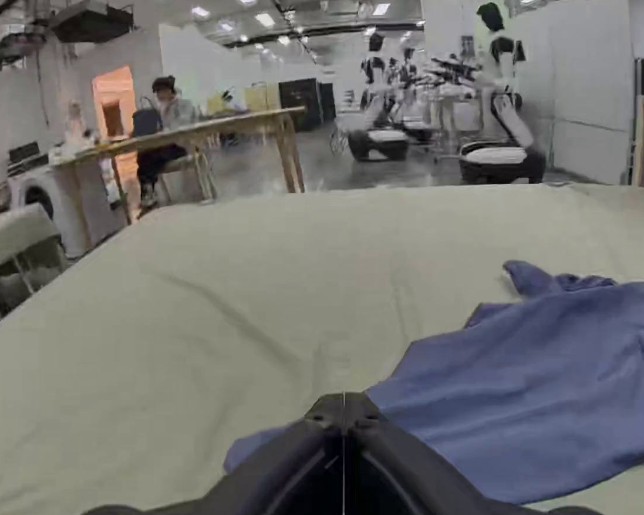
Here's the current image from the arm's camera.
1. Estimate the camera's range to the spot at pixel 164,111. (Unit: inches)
Roughly 108.9 in.
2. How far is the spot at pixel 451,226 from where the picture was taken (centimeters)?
Its depth is about 73.2 cm.
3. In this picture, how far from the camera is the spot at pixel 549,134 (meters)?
I'd estimate 2.757 m.
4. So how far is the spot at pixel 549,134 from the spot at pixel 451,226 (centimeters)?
Just about 310.7 cm.
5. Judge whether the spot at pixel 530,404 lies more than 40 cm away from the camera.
no
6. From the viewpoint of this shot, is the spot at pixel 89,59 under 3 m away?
no
